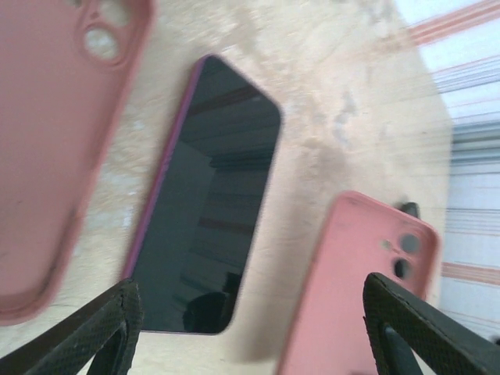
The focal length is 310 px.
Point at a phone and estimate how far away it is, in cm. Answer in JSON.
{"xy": [207, 211], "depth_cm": 16.7}
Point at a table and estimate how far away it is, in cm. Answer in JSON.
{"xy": [344, 117], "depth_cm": 28.7}
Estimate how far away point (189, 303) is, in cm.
15.8
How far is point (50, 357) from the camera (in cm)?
5.6
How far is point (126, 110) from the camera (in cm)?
14.3
